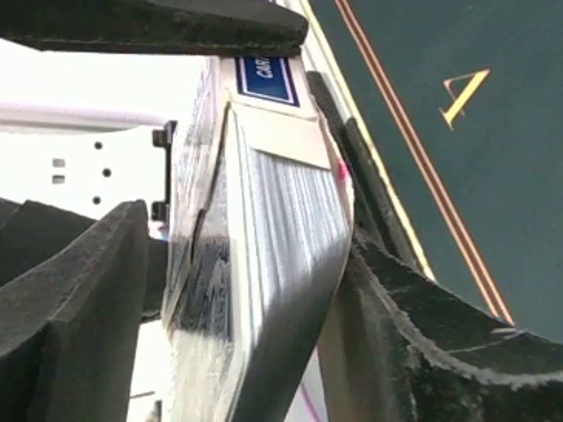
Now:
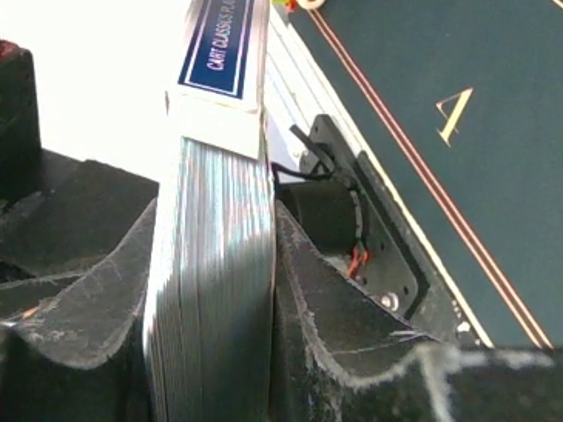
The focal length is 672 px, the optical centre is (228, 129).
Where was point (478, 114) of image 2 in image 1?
[492, 100]
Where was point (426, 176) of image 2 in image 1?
[420, 157]
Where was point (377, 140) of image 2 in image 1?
[370, 110]
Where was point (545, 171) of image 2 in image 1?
[559, 176]
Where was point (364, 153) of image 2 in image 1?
[354, 120]
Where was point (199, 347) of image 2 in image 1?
moved
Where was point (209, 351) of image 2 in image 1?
moved
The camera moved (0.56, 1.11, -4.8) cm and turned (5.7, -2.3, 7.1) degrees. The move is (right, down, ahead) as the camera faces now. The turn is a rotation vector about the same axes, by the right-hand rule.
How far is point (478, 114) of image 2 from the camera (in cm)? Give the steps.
In image 1: (492, 100)
Lens distortion: small
Corrected for the turn = (492, 100) rotated by (-5.7, 2.3, -7.1) degrees = (522, 132)
Disparity in x = 522 - 478 = 44 px
Pixels from centre = 522 - 228 = 294 px
Depth = (focal length * move right - pixels from centre * move ahead) / disparity = (672 * 0.56 - 294 * (-4.8)) / 44 = (376.32 - (-1411.2)) / 44 = 1787.52 / 44 = 40.6 cm
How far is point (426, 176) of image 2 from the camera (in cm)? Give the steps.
In image 1: (420, 157)
Lens distortion: small
Corrected for the turn = (420, 157) rotated by (-5.7, 2.3, -7.1) degrees = (457, 199)
Disparity in x = 457 - 426 = 31 px
Pixels from centre = 457 - 228 = 229 px
Depth = (focal length * move right - pixels from centre * move ahead) / disparity = (672 * 0.56 - 229 * (-4.8)) / 31 = (376.32 - (-1099.2)) / 31 = 1475.52 / 31 = 47.6 cm
